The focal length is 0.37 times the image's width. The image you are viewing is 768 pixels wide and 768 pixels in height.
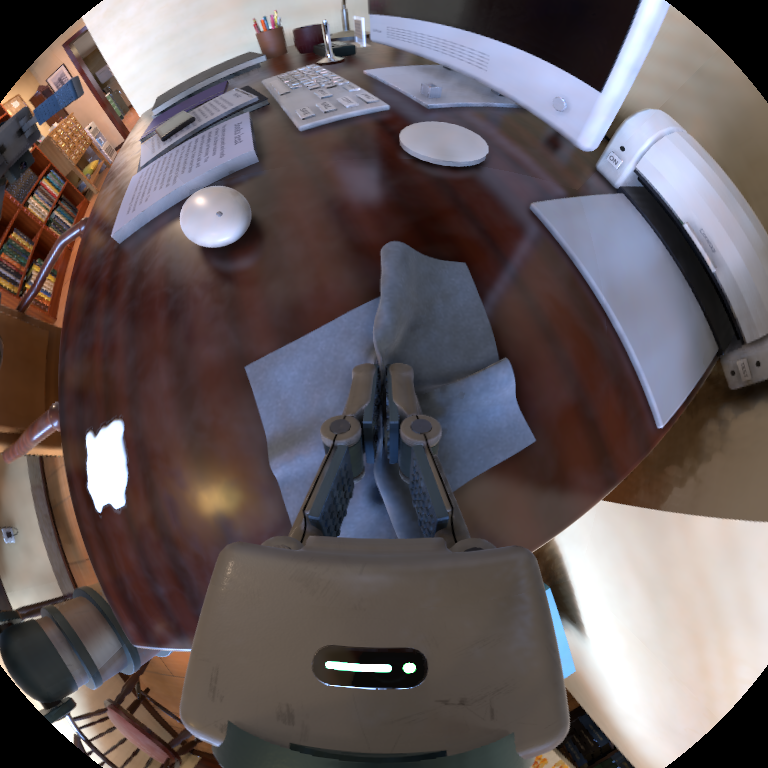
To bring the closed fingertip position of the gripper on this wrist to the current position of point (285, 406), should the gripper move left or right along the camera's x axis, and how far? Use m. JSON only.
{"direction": "left", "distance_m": 0.059}

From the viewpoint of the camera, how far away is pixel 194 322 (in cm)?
18.1

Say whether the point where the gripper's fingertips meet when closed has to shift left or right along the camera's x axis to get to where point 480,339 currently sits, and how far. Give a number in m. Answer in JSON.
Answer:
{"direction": "right", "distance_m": 0.061}

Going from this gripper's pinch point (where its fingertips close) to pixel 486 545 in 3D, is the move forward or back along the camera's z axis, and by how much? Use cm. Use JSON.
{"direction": "back", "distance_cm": 7.4}

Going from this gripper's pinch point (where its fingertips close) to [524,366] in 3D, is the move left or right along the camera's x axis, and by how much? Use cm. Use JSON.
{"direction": "right", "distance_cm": 9.1}

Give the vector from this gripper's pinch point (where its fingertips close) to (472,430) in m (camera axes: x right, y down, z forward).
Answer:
(0.052, 0.019, 0.024)

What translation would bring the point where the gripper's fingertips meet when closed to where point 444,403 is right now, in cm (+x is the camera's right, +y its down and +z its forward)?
(3.4, 0.3, 1.7)

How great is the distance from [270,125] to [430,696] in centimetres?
47.3

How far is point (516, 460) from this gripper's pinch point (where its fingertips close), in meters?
0.09

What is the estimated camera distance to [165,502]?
15.2 centimetres

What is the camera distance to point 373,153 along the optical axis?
218 millimetres

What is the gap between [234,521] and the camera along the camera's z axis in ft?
0.49

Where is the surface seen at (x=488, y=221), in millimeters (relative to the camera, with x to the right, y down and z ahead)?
(84, -131, 195)

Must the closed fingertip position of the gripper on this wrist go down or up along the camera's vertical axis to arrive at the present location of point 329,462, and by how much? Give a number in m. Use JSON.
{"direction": "down", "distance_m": 0.018}

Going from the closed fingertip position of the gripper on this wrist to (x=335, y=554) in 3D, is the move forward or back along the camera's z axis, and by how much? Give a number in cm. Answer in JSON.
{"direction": "back", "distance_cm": 8.4}

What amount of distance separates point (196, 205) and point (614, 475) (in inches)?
15.27

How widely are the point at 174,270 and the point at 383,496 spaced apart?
0.824 ft

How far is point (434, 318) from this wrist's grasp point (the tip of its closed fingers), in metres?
0.07

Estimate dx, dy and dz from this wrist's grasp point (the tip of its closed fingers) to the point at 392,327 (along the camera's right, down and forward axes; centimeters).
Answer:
(0.5, -3.6, 0.4)

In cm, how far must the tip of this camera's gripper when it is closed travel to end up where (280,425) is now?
6.9
